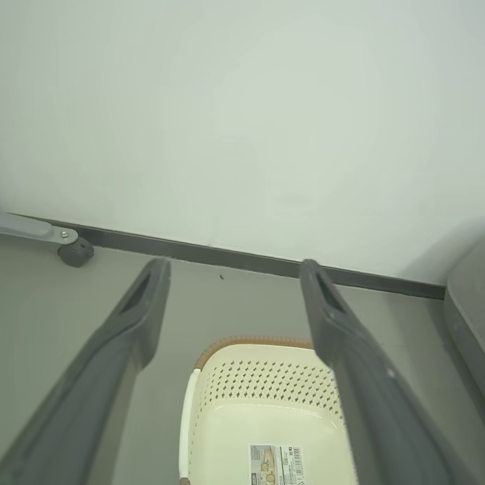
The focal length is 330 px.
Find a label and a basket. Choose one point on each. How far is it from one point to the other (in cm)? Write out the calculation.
Label: at (274, 460), depth ≈ 48.5 cm
Basket: at (262, 423), depth ≈ 52.0 cm
Difference in the image plane ≈ 4.3 cm
Depth difference = 52.0 − 48.5 = 3.5 cm
Distance = √(difference in the image plane² + depth difference²) = √(4.3² + 3.5²) = 5.5 cm
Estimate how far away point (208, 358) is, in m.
0.421
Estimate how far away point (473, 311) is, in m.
0.619
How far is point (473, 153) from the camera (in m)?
0.567
